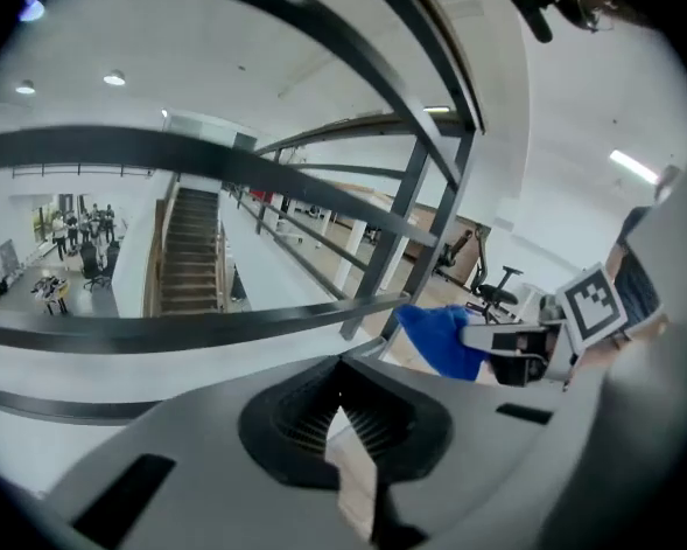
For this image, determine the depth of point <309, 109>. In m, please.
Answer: 4.29
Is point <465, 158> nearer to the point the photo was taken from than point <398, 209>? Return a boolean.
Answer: True
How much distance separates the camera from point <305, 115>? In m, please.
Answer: 4.47
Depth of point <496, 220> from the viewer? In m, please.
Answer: 2.88
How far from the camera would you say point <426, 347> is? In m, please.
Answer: 0.23
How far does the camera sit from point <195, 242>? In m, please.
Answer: 3.39
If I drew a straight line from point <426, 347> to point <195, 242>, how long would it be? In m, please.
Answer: 4.89
